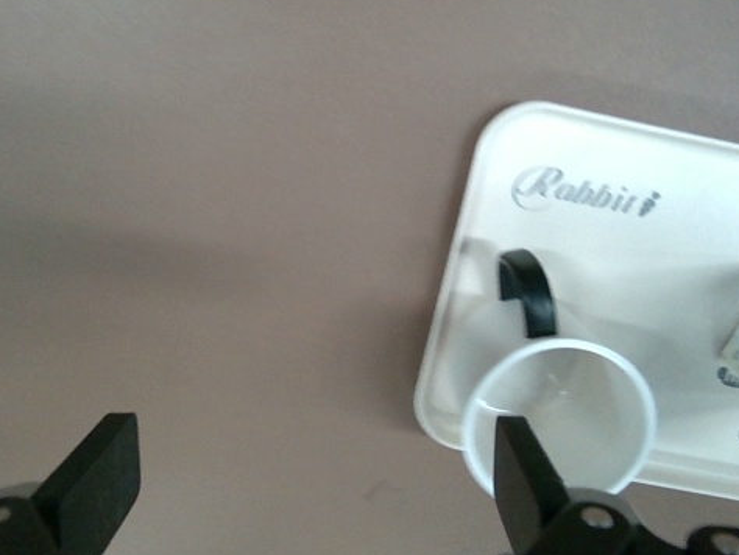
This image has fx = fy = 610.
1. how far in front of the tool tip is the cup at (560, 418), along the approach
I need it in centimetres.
20.6 centimetres.
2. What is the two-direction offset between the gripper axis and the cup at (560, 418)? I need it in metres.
You'd move 0.139 metres to the right and 0.080 metres down.
